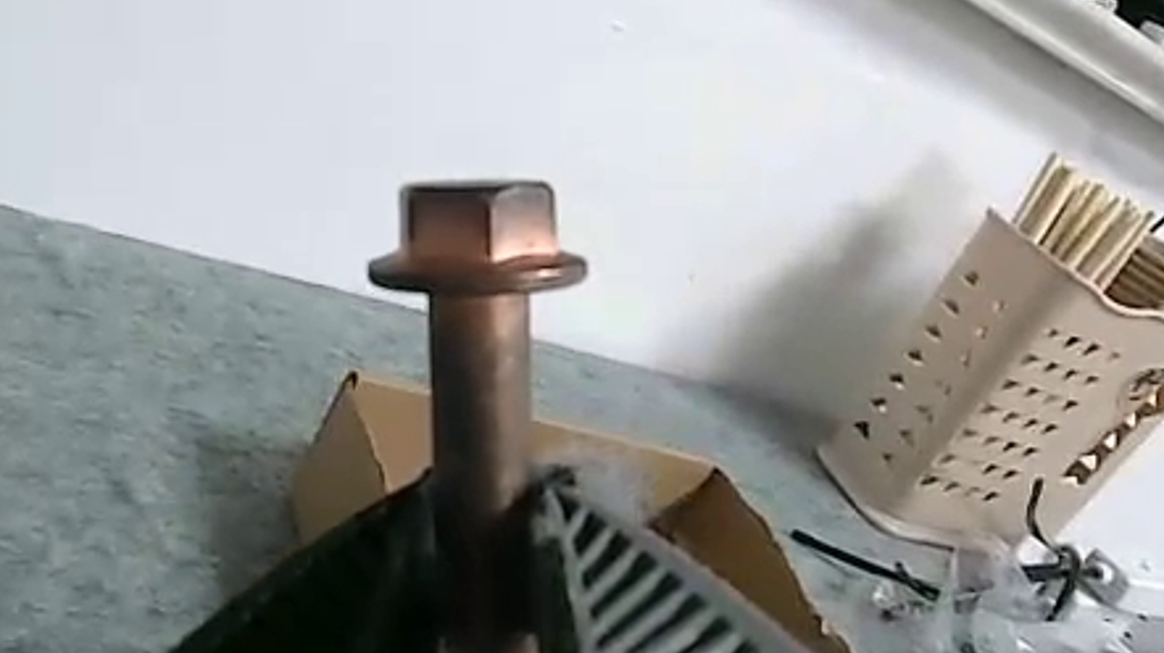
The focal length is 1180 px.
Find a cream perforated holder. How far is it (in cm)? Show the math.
Position in the image: (1033, 380)
Endpoints: (905, 533), (1147, 234)
Size in pixels = √((1147 − 905)² + (533 − 234)²) = 385 px
Physical size ≈ 19.1 cm
Distance = focal length × physical size ÷ size in pixels = 1180 × 19.1 ÷ 385 = 58.5 cm
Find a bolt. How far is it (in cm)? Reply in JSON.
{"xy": [480, 364], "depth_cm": 10.9}
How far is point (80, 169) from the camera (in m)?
0.454
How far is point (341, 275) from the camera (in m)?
0.526
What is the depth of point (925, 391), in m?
0.596
